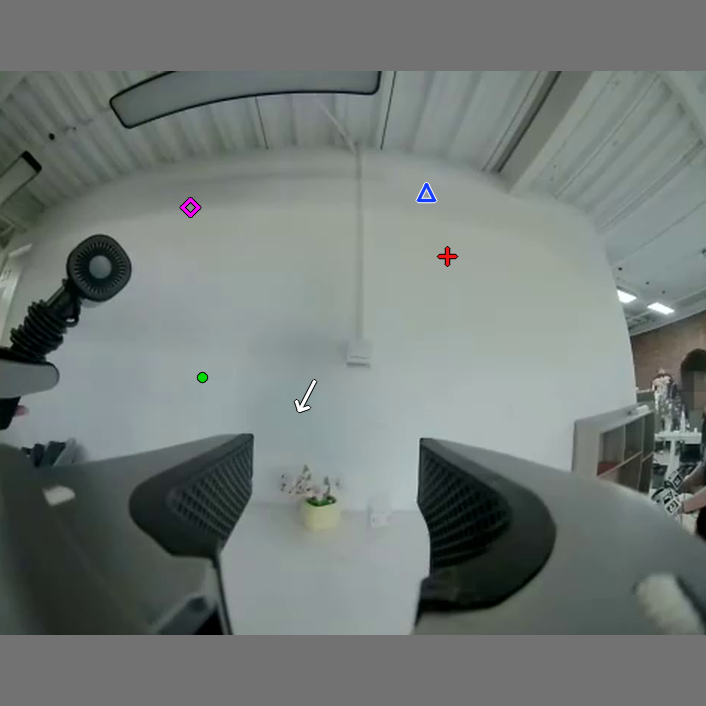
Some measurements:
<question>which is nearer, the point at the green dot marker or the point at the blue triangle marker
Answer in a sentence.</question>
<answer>The point at the green dot marker is nearer.</answer>
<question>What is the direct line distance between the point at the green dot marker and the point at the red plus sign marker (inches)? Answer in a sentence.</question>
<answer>They're about 45.4 inches apart.</answer>
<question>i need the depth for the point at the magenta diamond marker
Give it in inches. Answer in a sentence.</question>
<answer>Its depth is about 33.8 inches.</answer>
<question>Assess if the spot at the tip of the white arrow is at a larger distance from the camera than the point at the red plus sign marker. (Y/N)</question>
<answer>N.</answer>
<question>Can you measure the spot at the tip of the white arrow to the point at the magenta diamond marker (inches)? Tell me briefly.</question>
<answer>Looks like 46.2 inches.</answer>
